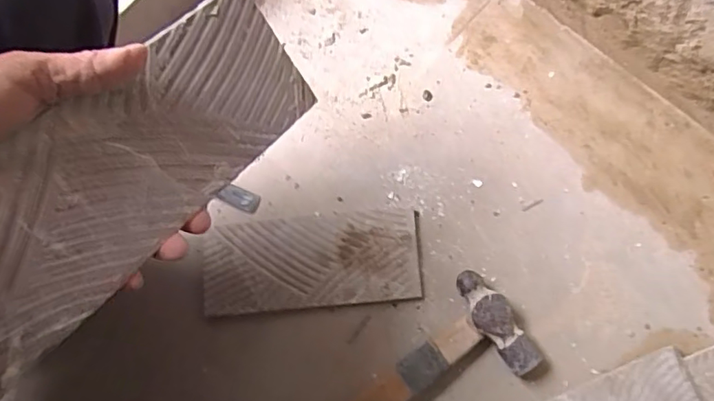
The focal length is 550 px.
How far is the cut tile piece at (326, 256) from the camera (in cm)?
58.8
